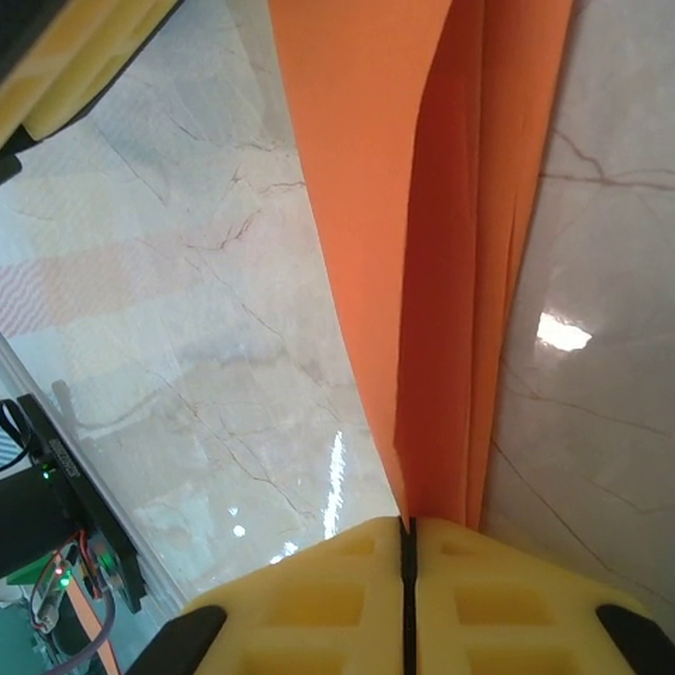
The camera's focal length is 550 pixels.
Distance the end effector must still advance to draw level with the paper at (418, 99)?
0.5 cm

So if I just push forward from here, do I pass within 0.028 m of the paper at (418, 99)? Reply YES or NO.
NO

